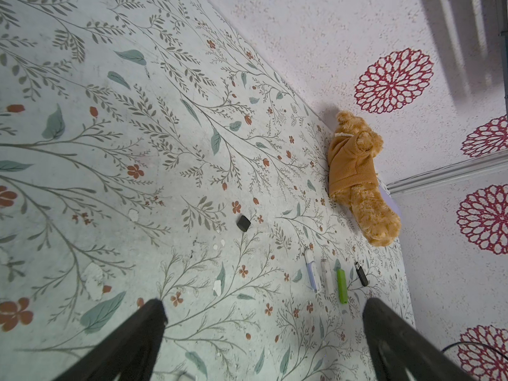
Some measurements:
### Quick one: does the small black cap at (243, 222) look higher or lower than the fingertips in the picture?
The small black cap at (243, 222) is higher in the picture.

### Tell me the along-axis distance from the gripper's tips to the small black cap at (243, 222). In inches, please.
Around 7.0 in forward.

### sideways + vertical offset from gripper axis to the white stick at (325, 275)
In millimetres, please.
Go 105 mm right and 230 mm down.

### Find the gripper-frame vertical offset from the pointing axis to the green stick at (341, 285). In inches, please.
It's 10.5 in down.

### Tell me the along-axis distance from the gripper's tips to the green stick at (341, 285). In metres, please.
It's 0.236 m.

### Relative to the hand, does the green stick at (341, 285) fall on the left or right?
My answer: right.

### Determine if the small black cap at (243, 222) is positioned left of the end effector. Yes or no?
Yes.

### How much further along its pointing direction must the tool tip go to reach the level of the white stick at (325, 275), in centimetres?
22.6 cm more.

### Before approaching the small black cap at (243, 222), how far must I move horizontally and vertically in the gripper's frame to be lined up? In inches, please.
Go 1.4 in left and 3.2 in down.

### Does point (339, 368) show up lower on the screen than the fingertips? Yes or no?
Yes.

